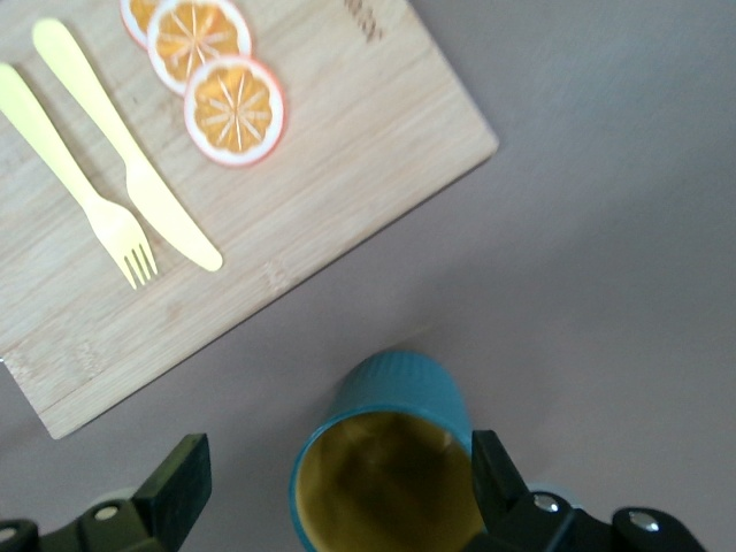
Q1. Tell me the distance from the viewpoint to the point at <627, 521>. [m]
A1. 0.10 m

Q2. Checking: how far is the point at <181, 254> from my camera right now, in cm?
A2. 26 cm

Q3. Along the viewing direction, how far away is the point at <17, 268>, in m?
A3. 0.27 m

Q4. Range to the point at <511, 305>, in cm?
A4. 25 cm

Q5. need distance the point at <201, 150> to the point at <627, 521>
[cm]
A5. 25 cm

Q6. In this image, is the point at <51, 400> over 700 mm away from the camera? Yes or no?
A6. no

